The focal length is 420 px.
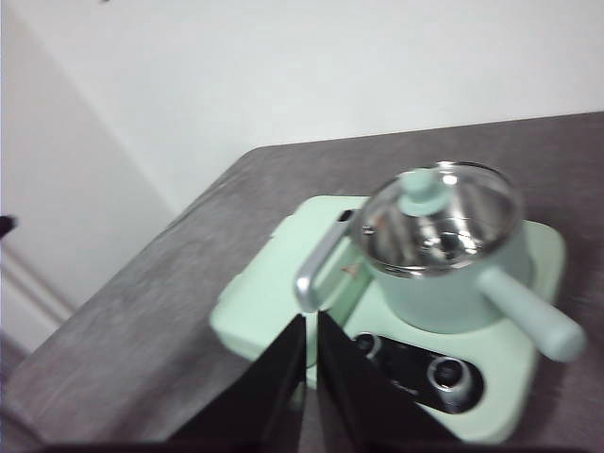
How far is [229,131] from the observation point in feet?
3.770

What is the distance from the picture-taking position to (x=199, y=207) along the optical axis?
99.2 centimetres

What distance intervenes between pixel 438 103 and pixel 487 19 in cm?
16.5

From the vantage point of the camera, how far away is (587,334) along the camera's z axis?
0.403m

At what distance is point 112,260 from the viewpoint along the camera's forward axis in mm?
1458

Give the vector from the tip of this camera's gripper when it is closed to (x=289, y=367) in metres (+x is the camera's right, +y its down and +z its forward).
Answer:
(-0.005, 0.000, -0.034)

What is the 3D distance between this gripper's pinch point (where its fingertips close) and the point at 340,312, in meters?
0.345

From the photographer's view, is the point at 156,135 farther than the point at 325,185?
Yes

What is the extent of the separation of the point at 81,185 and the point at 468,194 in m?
1.292

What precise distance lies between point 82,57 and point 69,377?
96.5 centimetres

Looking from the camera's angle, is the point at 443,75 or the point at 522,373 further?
the point at 443,75

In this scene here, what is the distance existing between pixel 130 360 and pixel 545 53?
78.4 centimetres

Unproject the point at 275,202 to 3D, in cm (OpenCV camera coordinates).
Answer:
(-7.0, -4.6, 85.9)

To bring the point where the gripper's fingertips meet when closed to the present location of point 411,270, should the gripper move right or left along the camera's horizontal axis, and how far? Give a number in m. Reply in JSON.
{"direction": "right", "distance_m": 0.087}

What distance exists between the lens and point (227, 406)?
0.249 feet

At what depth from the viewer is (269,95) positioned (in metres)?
0.989

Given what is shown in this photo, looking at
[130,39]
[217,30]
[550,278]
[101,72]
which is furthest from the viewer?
[101,72]

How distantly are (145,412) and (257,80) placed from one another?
2.351 ft

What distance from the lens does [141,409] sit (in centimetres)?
57.0

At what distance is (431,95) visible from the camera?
2.570ft

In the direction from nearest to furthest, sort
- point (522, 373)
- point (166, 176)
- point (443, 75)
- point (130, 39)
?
point (522, 373) → point (443, 75) → point (130, 39) → point (166, 176)

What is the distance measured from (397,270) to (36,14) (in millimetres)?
1356

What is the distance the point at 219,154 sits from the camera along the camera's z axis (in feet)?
4.079

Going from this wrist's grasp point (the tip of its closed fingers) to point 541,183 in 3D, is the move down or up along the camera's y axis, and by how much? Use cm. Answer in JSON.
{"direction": "up", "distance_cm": 8.7}

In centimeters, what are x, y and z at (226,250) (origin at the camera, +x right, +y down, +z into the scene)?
(-15.4, 4.7, 79.1)

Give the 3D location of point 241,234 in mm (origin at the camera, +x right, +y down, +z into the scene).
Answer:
(-132, 18, 817)

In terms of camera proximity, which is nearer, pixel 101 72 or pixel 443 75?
pixel 443 75
